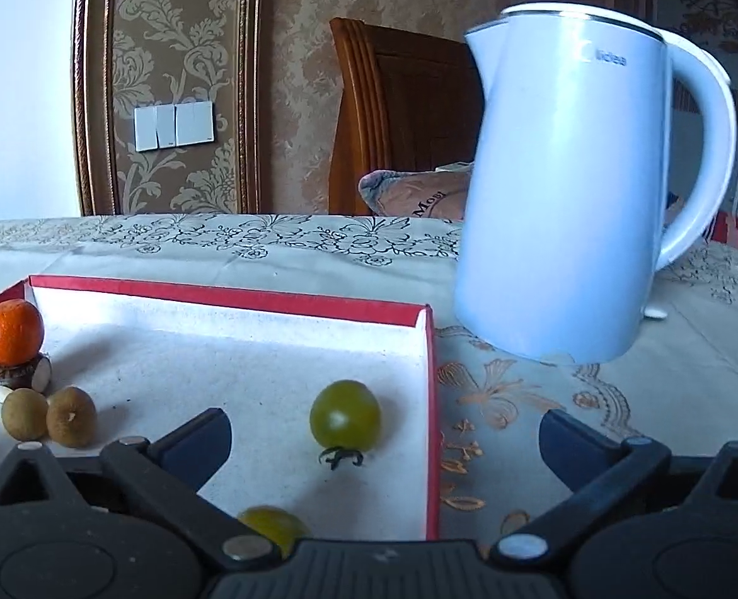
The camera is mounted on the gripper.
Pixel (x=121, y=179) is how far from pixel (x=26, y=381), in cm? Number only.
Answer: 75.8
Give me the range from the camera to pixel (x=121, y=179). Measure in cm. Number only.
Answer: 84.7
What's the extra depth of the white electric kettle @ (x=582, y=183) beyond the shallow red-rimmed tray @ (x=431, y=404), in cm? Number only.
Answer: 4.9
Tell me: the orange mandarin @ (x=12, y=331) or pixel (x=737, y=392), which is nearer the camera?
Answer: orange mandarin @ (x=12, y=331)
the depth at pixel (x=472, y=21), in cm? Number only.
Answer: 140.9
